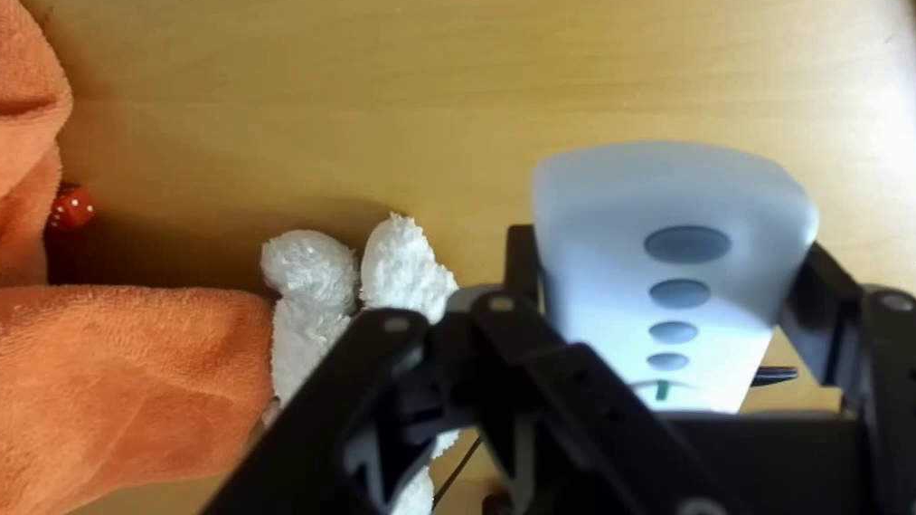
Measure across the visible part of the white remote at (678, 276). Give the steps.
Real span ≈ 5.5 cm
Edges: (545, 271), (792, 281)
Span in the image = √((792 − 545)² + (281 − 271)²) = 247 px
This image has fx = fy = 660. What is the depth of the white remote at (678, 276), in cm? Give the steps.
Distance = focal length × real span ÷ span in the image = 660 × 5.5 ÷ 247 = 14.7 cm
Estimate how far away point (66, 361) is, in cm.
26.7
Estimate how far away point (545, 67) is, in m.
0.28
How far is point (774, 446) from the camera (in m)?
0.09
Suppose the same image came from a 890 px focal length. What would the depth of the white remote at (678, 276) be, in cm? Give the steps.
Distance = focal length × real span ÷ span in the image = 890 × 5.5 ÷ 247 = 19.8 cm
